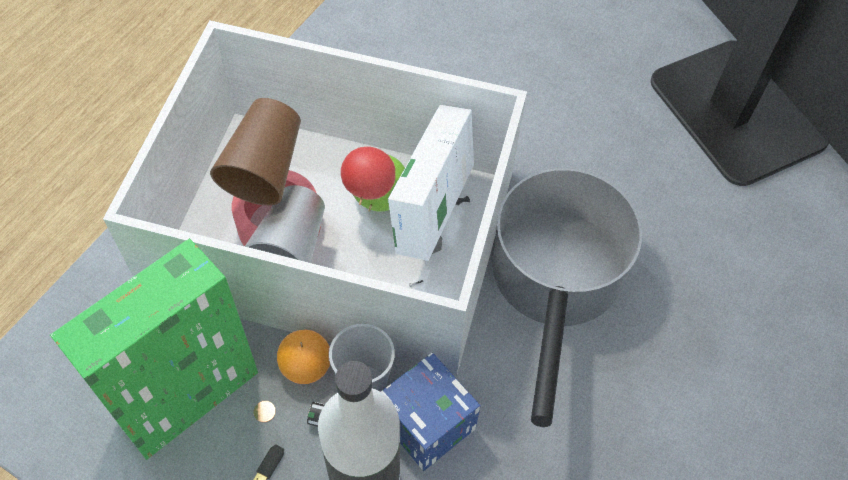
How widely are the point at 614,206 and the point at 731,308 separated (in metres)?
0.192

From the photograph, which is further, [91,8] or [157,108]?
[91,8]

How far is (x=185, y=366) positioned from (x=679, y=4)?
0.921 metres

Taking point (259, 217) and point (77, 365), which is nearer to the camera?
point (77, 365)

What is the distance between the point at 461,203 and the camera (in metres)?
1.207

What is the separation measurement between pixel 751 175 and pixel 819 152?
11.0cm

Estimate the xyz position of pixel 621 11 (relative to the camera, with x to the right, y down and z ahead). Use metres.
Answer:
(0.298, -0.345, 1.393)

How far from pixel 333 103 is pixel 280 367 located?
1.168ft

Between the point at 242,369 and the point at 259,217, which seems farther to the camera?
the point at 259,217

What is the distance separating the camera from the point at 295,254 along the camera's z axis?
1.031m

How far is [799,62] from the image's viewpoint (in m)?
1.140

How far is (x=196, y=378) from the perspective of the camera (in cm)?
97.9

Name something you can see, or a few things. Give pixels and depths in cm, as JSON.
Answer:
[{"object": "bottle", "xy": [359, 429], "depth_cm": 81.3}]

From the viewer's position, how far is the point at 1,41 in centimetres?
249.4

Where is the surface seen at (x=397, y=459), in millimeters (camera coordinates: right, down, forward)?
(-26, 216, 910)

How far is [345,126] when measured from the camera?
1.230 meters

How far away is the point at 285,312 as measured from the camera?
3.498 feet

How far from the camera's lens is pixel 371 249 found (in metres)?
1.168
